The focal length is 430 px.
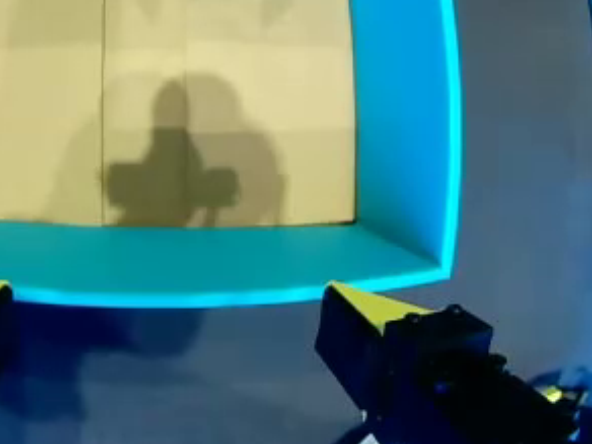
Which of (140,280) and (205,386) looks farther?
(205,386)

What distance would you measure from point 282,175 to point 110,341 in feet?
0.684

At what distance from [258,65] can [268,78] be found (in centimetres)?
1.3

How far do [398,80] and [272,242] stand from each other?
0.480 feet

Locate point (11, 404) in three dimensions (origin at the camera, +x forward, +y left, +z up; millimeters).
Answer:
(334, 260, -202)

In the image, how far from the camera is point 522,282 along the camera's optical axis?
0.479m

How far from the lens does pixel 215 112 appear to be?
0.325 meters

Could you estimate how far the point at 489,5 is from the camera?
39.2cm

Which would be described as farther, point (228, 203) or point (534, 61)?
point (534, 61)

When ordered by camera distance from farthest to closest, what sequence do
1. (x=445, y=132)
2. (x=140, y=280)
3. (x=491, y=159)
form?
(x=491, y=159), (x=445, y=132), (x=140, y=280)

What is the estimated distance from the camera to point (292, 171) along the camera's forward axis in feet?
1.159

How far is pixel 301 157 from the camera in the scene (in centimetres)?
35.3

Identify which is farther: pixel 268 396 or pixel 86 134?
pixel 268 396

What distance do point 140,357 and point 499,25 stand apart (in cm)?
48.9

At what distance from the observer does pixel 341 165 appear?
0.365m

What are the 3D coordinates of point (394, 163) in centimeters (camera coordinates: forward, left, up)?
(30.9, -7.3, 4.0)

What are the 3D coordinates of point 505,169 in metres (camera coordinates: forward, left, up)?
(0.434, -0.235, 0.043)

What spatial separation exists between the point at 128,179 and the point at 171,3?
147mm

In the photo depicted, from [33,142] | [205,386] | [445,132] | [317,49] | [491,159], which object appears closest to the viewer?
[445,132]

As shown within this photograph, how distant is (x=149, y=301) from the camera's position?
0.676 ft

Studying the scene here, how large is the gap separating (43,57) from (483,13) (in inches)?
17.04

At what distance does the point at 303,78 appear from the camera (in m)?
0.340

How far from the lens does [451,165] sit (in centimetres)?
24.2
